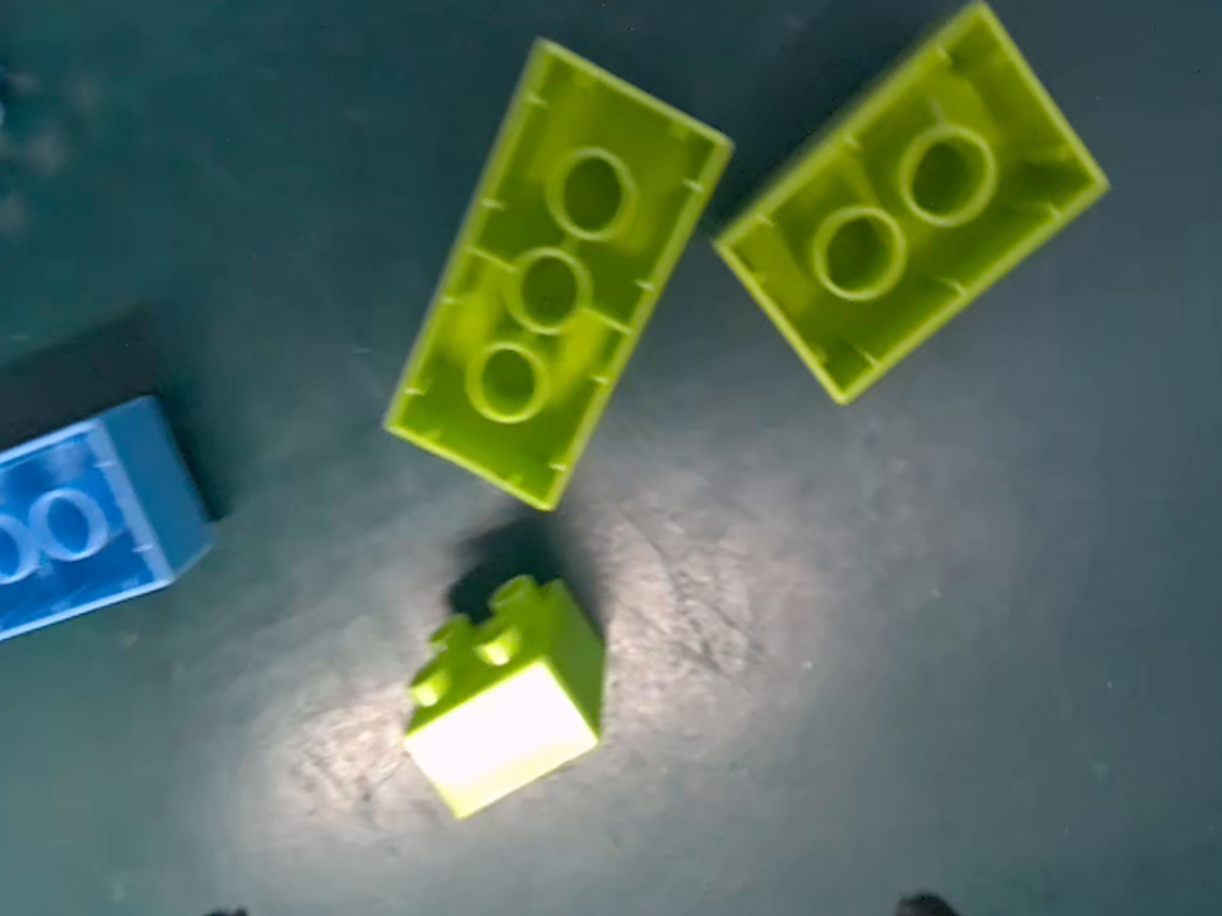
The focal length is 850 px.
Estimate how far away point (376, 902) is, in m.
0.206
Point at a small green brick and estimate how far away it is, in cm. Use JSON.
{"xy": [504, 697], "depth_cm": 15.1}
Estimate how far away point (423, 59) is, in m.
0.153
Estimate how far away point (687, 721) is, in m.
0.184
